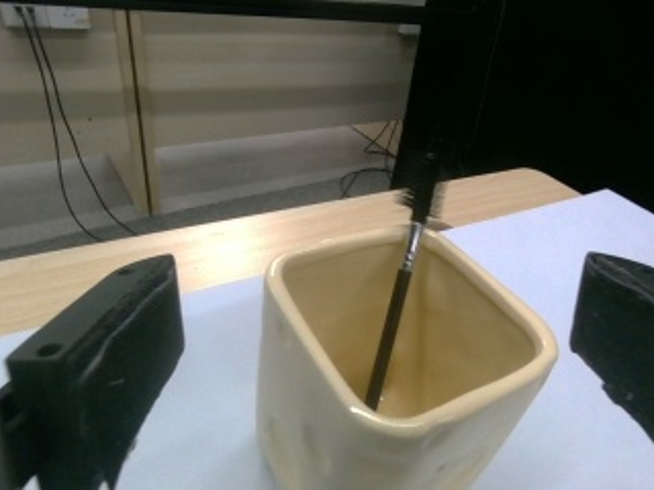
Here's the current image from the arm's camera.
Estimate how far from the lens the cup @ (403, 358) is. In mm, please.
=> approx. 221 mm
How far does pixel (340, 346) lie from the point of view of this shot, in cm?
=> approx. 20.6 cm
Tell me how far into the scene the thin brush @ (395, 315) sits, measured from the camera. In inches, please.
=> approx. 7.4 in
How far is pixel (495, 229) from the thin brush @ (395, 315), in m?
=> approx. 0.256 m
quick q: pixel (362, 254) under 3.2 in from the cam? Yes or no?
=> no
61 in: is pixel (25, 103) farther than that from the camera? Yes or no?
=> no
